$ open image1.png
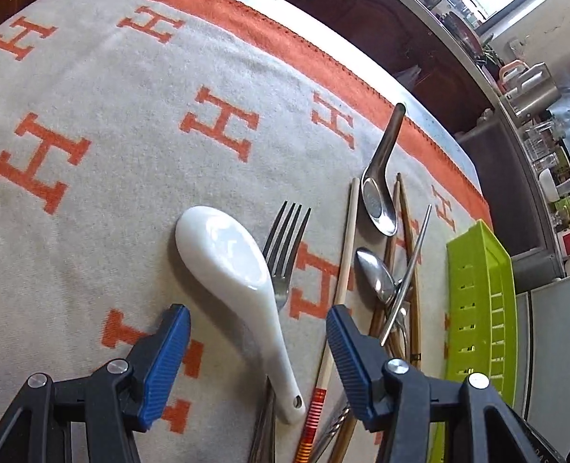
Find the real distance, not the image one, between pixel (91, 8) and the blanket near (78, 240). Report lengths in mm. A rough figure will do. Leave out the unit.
200

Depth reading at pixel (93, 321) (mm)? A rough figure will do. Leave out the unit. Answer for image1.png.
99

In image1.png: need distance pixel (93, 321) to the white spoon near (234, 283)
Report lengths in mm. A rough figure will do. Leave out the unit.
64

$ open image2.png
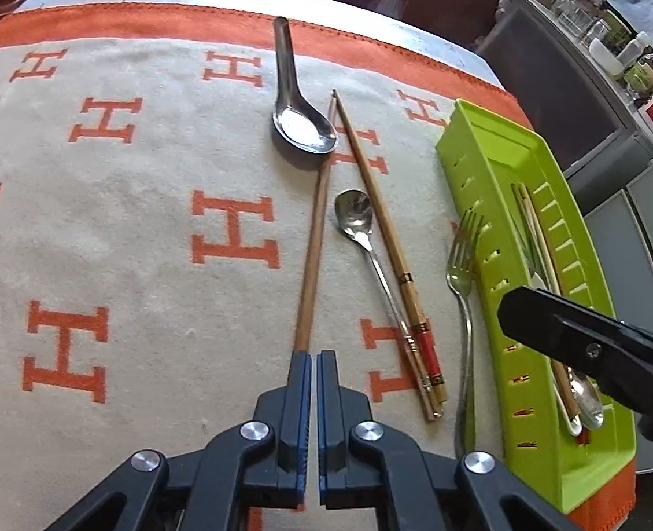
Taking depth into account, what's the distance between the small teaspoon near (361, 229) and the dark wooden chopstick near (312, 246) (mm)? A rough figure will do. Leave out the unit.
34

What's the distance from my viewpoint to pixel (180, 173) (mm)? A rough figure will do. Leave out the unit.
190

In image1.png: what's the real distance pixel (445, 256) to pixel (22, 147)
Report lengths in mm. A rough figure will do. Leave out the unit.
356

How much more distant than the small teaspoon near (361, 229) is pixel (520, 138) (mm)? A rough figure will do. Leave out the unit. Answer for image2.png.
76

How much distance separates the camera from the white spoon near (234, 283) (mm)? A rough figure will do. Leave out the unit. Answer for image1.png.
121

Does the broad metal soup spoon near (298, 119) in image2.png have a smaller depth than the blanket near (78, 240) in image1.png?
nope

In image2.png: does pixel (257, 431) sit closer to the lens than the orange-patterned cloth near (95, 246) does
yep

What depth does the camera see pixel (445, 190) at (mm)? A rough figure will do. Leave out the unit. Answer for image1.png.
330

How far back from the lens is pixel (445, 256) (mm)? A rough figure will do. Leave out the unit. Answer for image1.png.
274

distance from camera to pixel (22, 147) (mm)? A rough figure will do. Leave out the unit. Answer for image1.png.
98

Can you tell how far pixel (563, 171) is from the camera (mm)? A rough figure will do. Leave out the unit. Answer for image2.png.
660

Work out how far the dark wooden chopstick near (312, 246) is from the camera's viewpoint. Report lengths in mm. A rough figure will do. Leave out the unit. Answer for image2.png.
195

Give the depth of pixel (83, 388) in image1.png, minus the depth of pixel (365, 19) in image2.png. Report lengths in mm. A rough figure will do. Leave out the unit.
-312

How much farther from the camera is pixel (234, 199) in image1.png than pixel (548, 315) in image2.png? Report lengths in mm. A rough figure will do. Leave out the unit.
57

